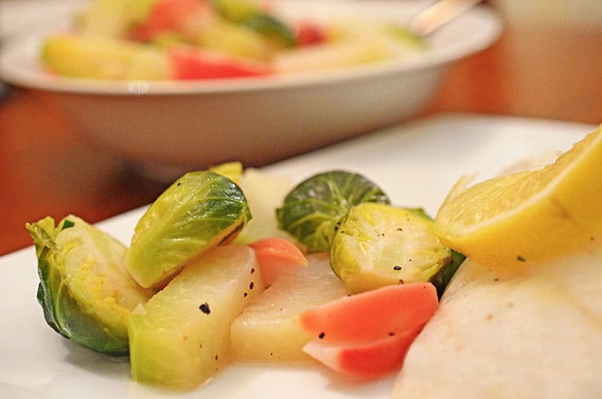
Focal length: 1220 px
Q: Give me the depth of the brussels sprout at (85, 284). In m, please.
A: Roughly 0.266 meters from the viewpoint.
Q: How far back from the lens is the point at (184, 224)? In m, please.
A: 0.270 meters.
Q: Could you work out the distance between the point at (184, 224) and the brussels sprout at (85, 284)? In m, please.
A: Approximately 0.025 meters.
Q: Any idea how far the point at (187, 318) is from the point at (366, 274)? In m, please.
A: About 0.041 meters apart.
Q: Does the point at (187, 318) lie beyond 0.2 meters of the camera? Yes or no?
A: yes
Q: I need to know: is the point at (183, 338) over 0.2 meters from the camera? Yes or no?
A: yes
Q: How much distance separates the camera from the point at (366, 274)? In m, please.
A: 0.268 meters or so.
